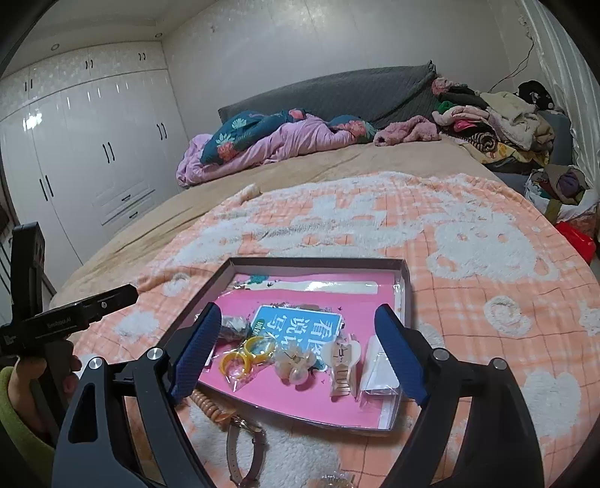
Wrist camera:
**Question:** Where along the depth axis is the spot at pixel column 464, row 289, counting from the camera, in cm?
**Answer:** 25.2

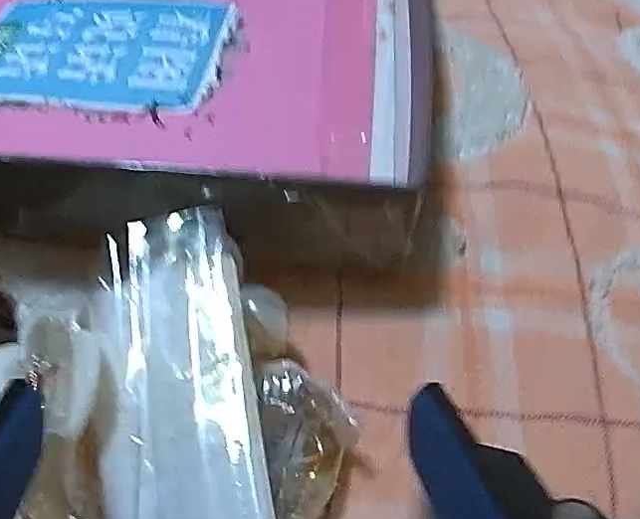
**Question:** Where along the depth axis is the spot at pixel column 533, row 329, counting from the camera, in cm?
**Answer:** 17.4

